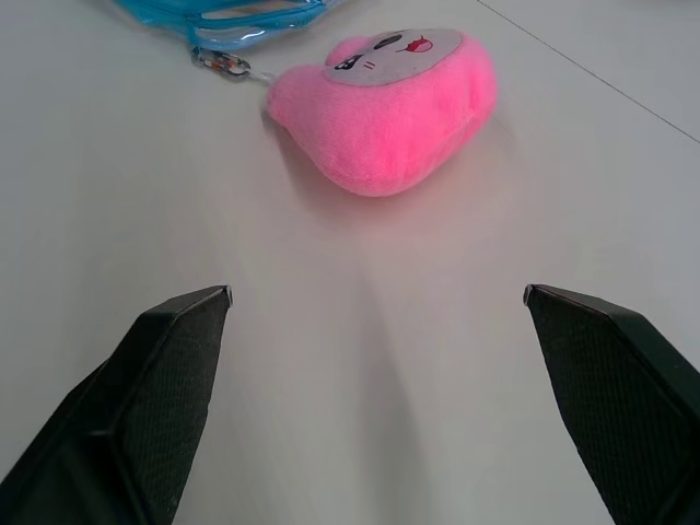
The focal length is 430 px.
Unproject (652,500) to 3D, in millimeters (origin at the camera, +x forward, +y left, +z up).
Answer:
(61, -43, -34)

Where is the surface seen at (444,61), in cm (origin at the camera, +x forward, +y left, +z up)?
(17.8, -4.1, 8.3)

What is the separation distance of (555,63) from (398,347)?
228 mm

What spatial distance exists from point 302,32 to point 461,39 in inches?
4.63

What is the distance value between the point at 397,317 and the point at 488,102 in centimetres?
10.4

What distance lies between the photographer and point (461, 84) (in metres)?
0.18

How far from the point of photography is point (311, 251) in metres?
0.19

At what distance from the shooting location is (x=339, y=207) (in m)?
0.20

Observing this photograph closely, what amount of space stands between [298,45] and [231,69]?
0.05m

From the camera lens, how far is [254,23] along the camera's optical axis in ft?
0.77

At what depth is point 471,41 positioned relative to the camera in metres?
0.19

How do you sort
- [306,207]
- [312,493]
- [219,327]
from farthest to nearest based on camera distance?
1. [306,207]
2. [312,493]
3. [219,327]

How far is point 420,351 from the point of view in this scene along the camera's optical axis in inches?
6.64

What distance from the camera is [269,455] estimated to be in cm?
14.3

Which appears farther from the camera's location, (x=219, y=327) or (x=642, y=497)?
(x=219, y=327)

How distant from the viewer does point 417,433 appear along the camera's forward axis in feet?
0.50

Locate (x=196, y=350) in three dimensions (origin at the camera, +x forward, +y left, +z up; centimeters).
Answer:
(8.0, 2.8, -1.7)

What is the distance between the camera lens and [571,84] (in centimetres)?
27.1

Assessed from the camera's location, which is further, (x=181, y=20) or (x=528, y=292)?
(x=181, y=20)

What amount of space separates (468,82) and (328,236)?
8.8 centimetres

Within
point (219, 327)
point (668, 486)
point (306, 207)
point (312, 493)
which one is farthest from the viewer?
point (306, 207)

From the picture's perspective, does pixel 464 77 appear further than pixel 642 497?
Yes

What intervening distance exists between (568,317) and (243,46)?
0.731 ft
